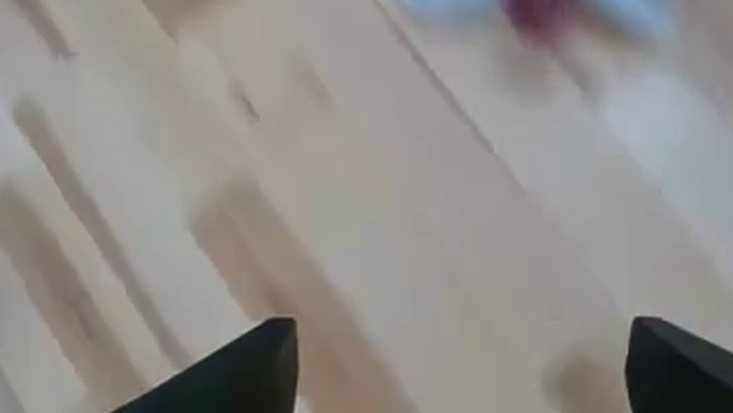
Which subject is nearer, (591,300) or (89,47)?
(591,300)

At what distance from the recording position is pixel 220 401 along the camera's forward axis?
2.93 inches

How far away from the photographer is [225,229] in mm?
317

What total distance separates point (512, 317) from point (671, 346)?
199 mm

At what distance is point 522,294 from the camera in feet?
0.930

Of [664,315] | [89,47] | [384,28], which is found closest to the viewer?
[664,315]

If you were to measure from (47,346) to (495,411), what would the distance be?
0.218m

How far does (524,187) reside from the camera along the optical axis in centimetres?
28.6

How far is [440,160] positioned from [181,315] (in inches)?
5.55

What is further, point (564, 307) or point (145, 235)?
point (145, 235)

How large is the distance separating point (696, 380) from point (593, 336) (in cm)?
20.4

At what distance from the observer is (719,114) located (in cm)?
27.0

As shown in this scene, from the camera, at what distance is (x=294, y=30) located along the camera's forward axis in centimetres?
31.5

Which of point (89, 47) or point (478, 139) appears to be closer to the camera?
point (478, 139)

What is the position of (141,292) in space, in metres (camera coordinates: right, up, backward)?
(-0.106, -0.041, -0.325)

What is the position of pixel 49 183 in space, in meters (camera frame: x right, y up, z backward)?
(-0.155, 0.011, -0.340)

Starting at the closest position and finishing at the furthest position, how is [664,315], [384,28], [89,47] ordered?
[664,315], [384,28], [89,47]

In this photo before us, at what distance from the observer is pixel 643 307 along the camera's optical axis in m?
0.271

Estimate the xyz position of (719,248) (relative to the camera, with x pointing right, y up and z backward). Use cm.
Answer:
(14.4, -1.7, -26.6)

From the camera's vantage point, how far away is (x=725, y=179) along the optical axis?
0.877ft

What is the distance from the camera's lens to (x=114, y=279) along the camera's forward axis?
329mm

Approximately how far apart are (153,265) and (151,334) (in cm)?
3.3

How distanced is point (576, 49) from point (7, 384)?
1.029ft
